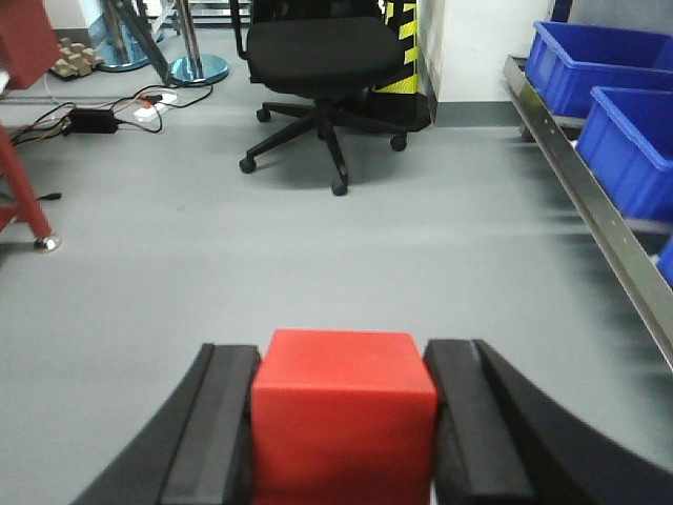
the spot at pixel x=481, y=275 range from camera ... 1.49 m
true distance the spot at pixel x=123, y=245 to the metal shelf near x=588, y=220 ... 1.31 m
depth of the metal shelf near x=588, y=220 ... 1.25 m
